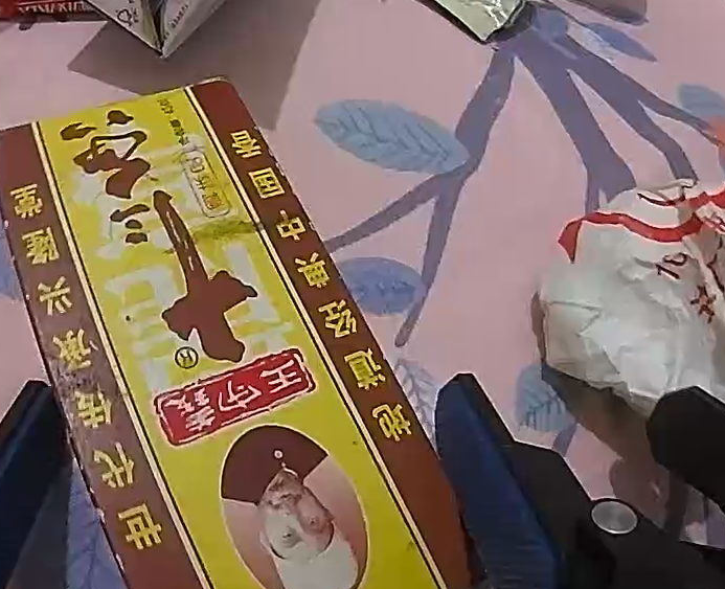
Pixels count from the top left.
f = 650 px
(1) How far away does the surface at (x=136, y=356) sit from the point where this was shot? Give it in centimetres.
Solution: roughly 10.6 cm
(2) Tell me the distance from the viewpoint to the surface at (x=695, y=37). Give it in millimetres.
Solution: roughly 288 mm
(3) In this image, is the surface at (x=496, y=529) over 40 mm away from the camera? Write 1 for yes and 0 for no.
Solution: 1
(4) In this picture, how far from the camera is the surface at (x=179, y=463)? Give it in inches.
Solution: roughly 4.0 in
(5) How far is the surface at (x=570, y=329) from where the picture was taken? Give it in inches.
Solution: roughly 5.6 in
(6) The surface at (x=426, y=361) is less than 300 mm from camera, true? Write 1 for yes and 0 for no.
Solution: 1
